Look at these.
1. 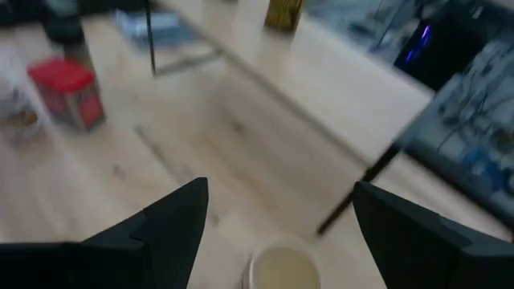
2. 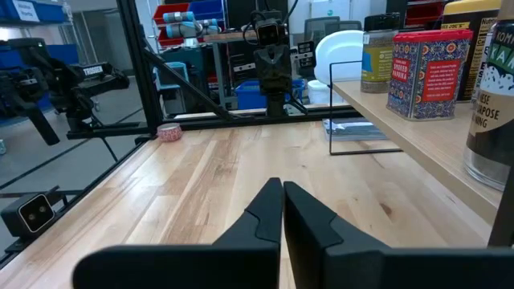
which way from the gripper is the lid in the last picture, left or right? right
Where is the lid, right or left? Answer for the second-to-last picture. left
